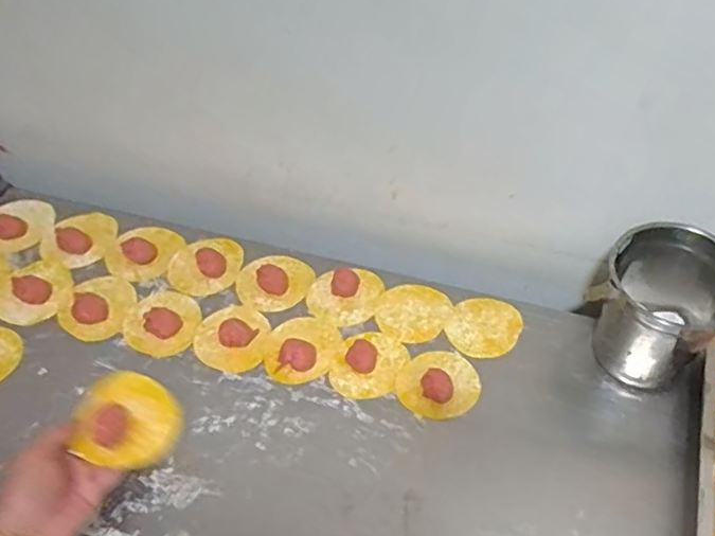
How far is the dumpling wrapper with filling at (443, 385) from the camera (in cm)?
67.2
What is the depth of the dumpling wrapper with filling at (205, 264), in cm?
75.4
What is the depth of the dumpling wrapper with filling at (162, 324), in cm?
70.6
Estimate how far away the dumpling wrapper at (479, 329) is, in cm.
72.1
